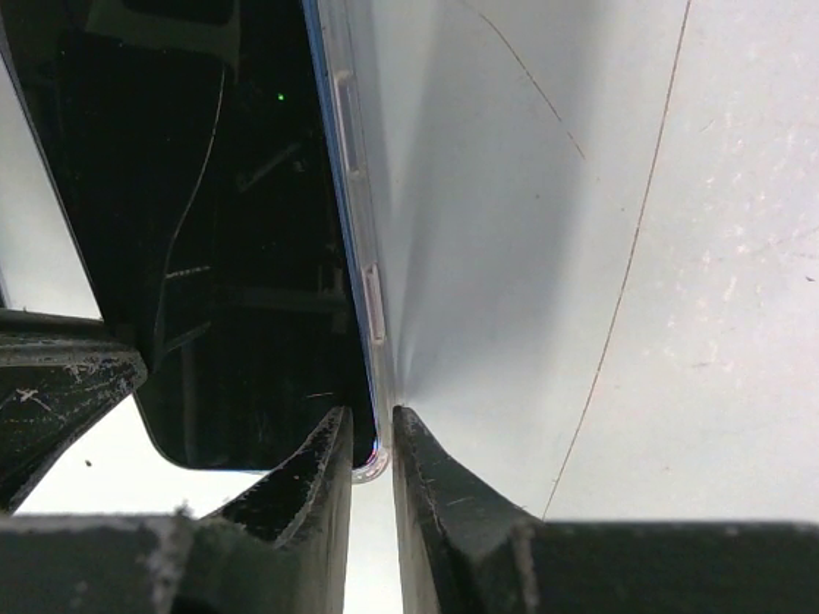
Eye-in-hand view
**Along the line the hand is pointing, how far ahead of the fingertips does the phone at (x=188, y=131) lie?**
roughly 3.6 centimeters

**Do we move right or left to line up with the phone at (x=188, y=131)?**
left

